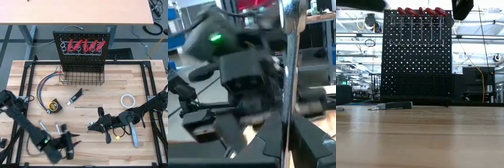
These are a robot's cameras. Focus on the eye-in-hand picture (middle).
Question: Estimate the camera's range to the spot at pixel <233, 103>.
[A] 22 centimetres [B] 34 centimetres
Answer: A

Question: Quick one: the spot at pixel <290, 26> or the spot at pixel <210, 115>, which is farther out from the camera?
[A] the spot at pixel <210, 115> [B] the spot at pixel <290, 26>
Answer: A

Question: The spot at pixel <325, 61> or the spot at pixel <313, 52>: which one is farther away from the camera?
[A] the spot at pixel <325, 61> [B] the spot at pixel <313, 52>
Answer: B

